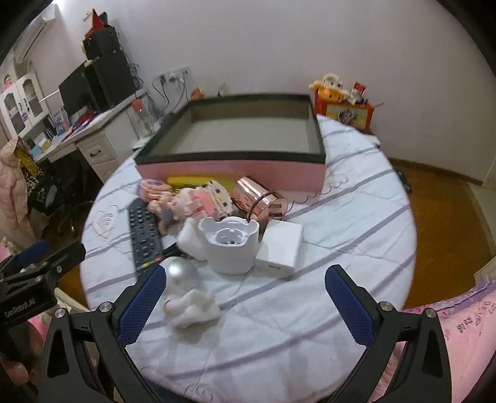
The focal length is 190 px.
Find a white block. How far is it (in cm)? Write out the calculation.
Position in the image: (281, 241)
Endpoints: (273, 273), (285, 221)
Size in pixels = √((285 − 273)² + (273 − 221)²) = 53 px
Actual size ≈ 5.5 cm
Distance = focal length × actual size ÷ size in pixels = 190 × 5.5 ÷ 53 = 19.7 cm
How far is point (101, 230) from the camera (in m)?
0.25
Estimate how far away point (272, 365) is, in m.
0.13
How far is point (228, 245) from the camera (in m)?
0.16
